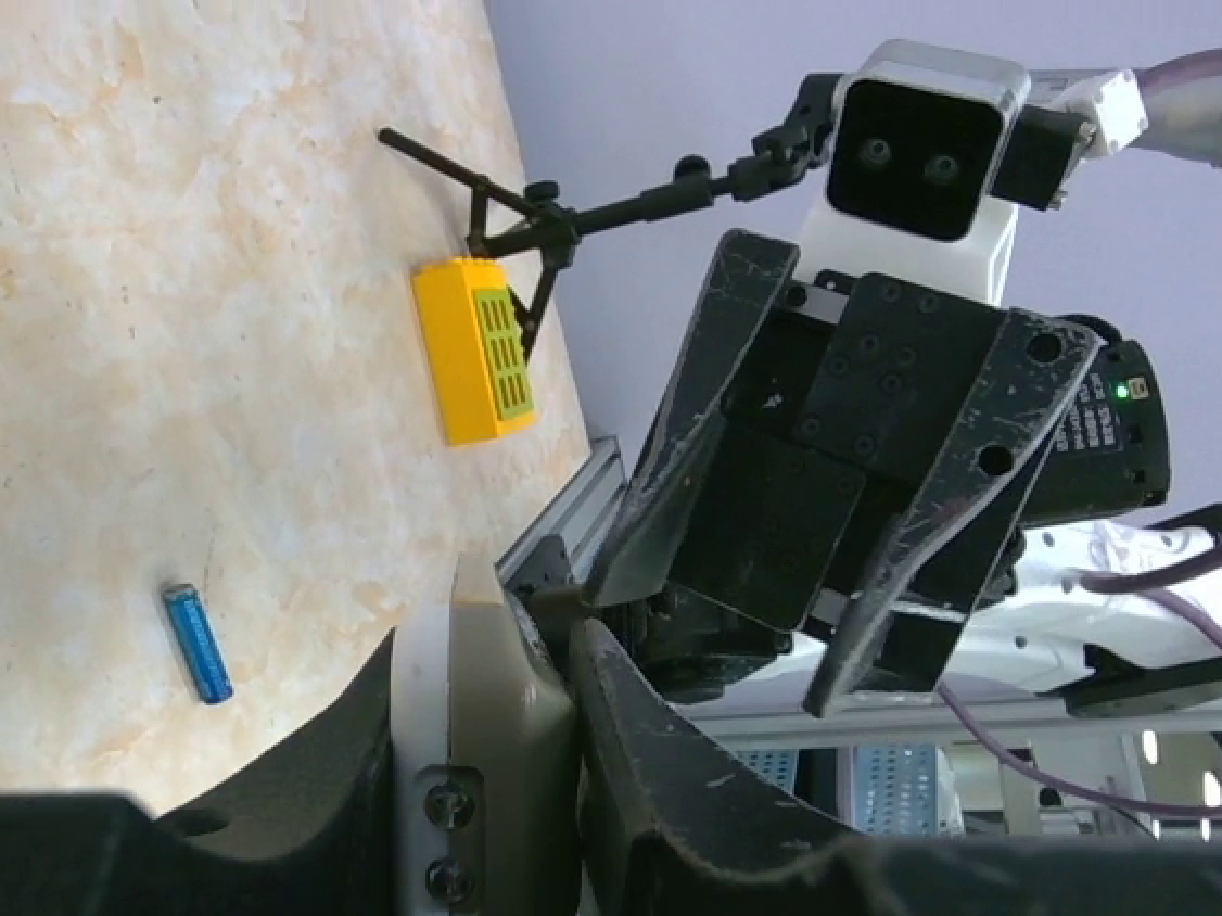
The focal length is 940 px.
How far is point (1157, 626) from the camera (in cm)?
44.6
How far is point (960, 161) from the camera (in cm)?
24.3
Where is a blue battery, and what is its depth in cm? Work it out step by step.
Position in the image: (183, 598)
Edges: (176, 587), (219, 703)
Apparent size = sqrt((219 - 176)^2 + (703 - 587)^2) = 124 px
True size ≈ 4.3 cm
Distance = focal length * true size / apparent size = 940 * 4.3 / 124 = 32.6 cm
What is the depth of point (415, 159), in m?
0.518
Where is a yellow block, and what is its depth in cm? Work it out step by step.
Position in the image: (463, 294)
Edges: (453, 259), (494, 436)
Apparent size = sqrt((494 - 453)^2 + (436 - 259)^2) = 182 px
True size ≈ 9.9 cm
Distance = focal length * true size / apparent size = 940 * 9.9 / 182 = 51.1 cm
